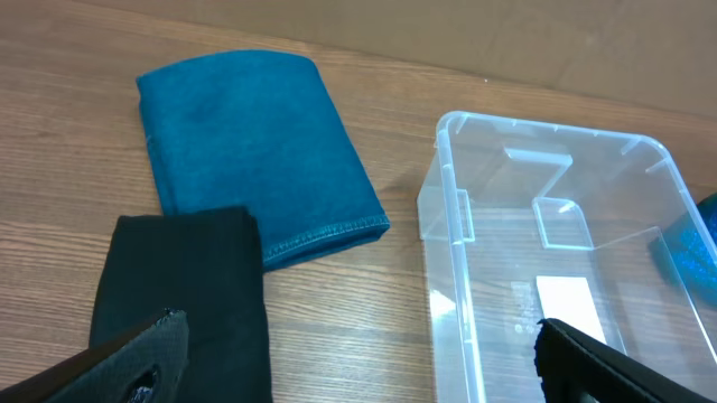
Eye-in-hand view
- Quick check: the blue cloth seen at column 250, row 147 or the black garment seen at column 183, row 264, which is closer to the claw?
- the black garment
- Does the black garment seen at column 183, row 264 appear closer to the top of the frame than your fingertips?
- yes
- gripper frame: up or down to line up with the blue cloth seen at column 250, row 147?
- down
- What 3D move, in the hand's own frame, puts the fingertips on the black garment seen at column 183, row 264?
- 158 mm to the left, 120 mm down, 194 mm forward
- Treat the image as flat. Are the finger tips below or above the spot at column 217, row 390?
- above
